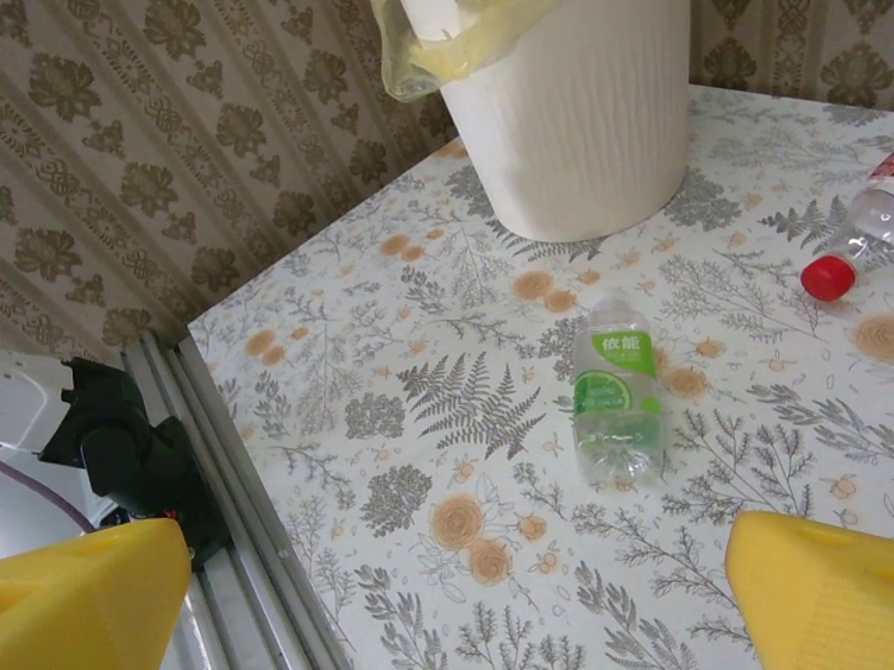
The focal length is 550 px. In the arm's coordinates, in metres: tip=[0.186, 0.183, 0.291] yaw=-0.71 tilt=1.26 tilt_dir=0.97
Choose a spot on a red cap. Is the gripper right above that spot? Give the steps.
Red cap: at (830, 275)
Spot straight below the gripper: below the image
Error right in the image ≈ 0.212 m
Error up in the image ≈ 0.268 m
Image right, in the arm's axes = (cos(yaw), sin(yaw)) = (cos(-0.71), sin(-0.71)) = (0.758, -0.652)
Image up, in the arm's axes = (-sin(yaw), cos(yaw)) = (0.652, 0.758)
Move = error right × image right + error up × image up = 0.212 × (0.758, -0.652) + 0.268 × (0.652, 0.758) = (0.335, 0.065) m
Target = tip + move = (0.186, 0.183) + (0.335, 0.065) = (0.521, 0.248) m
Length of the move = √(0.335² + 0.065²) = 0.341 m
Lined up (within 0.02 m)? 0.341 ≥ 0.02, so no
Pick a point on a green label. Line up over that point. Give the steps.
Green label: at (625, 349)
Spot straight below the gripper: below the image
Error right in the image ≈ 0.057 m
Error up in the image ≈ 0.230 m
Image right, in the arm's axes = (cos(yaw), sin(yaw)) = (cos(-0.71), sin(-0.71)) = (0.758, -0.652)
Image up, in the arm's axes = (-sin(yaw), cos(yaw)) = (0.652, 0.758)
Move = error right × image right + error up × image up = 0.057 × (0.758, -0.652) + 0.230 × (0.652, 0.758) = (0.193, 0.137) m
Target = tip + move = (0.186, 0.183) + (0.193, 0.137) = (0.379, 0.320) m
Length of the move = √(0.193² + 0.137²) = 0.237 m
Lined up to begin with (within 0.02 m)? 0.237 ≥ 0.02, so no
